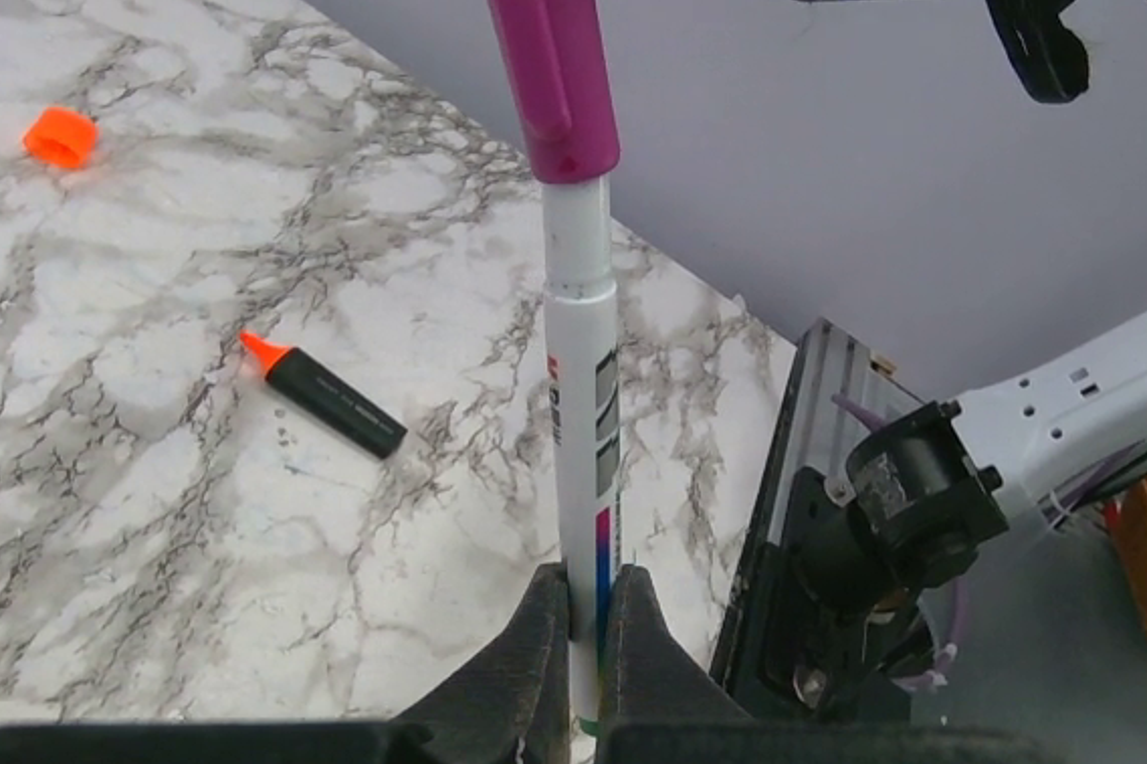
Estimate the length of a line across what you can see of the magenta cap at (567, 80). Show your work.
Actual size ≈ 1.1 cm
Endpoints: (511, 90), (607, 74)
Size in pixels = √((607 − 511)² + (90 − 74)²) = 97 px
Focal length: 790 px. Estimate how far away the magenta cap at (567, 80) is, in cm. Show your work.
Depth = focal length × actual size / size in pixels = 790 × 1.1 / 97 = 9.0 cm
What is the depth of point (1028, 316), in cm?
70.9
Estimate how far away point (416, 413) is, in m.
0.458
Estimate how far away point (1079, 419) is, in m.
0.400
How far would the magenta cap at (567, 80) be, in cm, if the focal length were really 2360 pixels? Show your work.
Depth = focal length × actual size / size in pixels = 2360 × 1.1 / 97 = 26.8 cm
